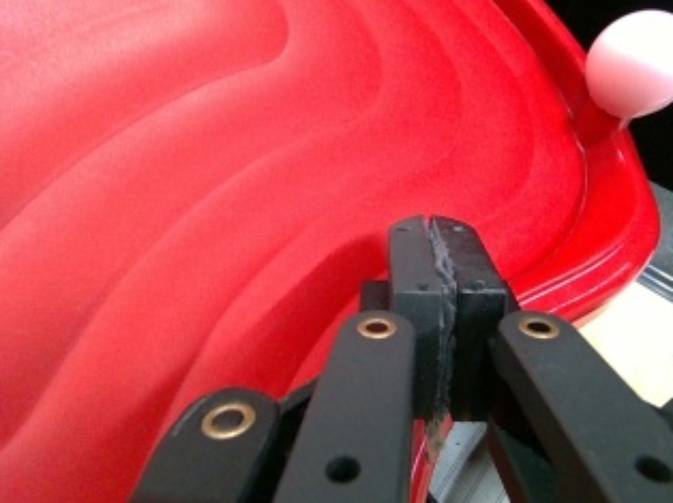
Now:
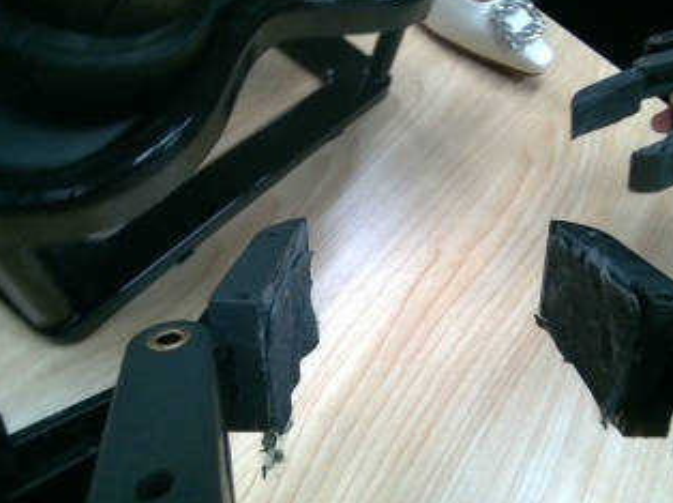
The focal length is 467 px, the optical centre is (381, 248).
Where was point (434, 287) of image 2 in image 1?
out of view
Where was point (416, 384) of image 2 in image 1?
out of view
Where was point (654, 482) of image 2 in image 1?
out of view
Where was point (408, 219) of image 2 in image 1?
out of view
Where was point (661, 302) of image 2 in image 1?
on the gripper
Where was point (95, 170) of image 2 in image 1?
out of view
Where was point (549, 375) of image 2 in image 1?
out of view
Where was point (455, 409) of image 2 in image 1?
out of view
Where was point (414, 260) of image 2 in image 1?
out of view
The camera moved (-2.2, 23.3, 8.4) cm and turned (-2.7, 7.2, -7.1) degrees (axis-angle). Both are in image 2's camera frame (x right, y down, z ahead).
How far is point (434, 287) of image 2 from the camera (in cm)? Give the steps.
Same point in image 1: out of view, so can't triangulate
Estimated depth ≈ 27.5 cm
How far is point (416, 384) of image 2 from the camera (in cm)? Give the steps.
Same point in image 1: out of view, so can't triangulate
Estimated depth ≈ 24.3 cm
